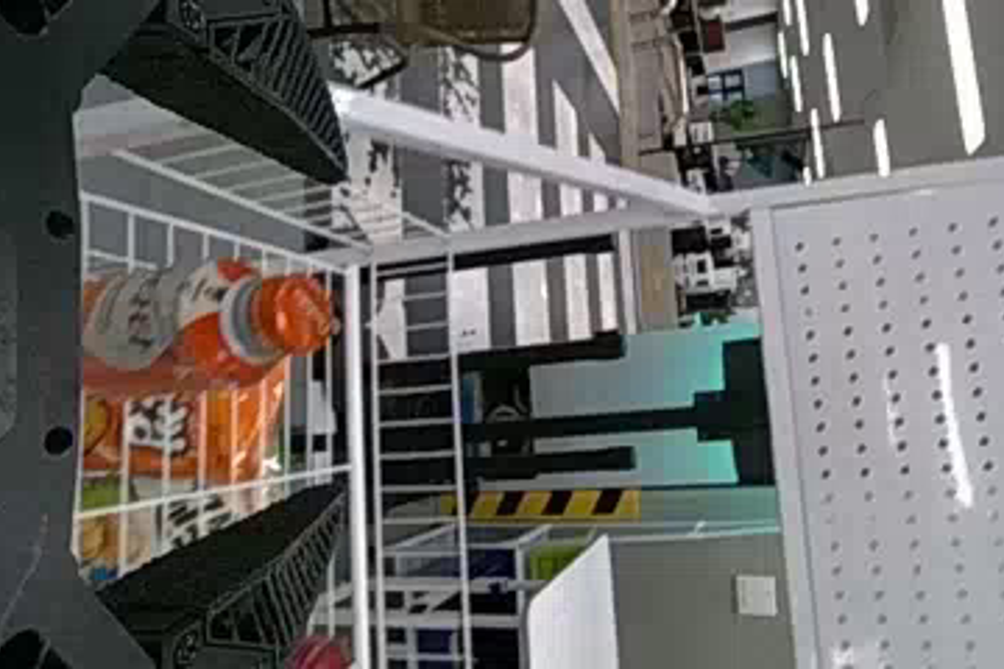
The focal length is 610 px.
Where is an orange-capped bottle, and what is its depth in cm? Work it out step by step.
Pixel: (193, 330)
Edges: (199, 268), (212, 387)
Span in pixels = sqrt((212 - 199)^2 + (387 - 268)^2) = 120 px
Real span ≈ 5.6 cm
Distance from the camera = focal length * real span / span in pixels = 610 * 5.6 / 120 = 28.5 cm
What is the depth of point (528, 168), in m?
0.344
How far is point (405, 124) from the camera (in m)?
0.289
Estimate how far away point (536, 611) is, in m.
1.151
